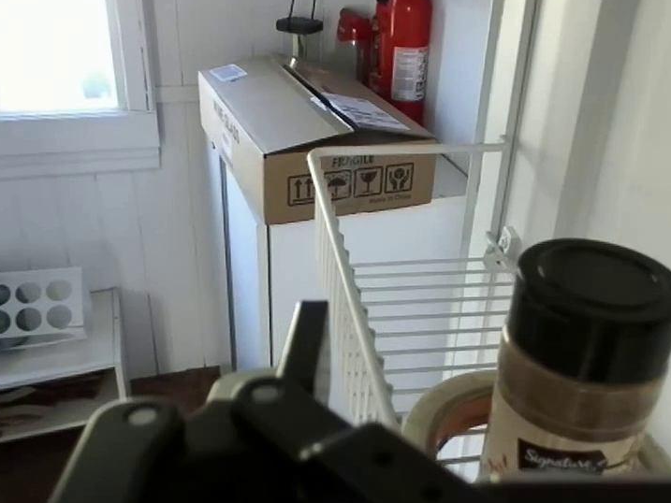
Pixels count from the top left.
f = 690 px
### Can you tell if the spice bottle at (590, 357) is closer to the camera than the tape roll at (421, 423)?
Yes.

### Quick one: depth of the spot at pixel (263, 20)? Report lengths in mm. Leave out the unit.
1390

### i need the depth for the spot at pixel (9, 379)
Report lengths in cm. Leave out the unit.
144

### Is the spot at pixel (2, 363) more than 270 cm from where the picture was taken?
No.

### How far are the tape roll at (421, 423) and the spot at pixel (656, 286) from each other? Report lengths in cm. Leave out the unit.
10

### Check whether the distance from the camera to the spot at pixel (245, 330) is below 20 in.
No.

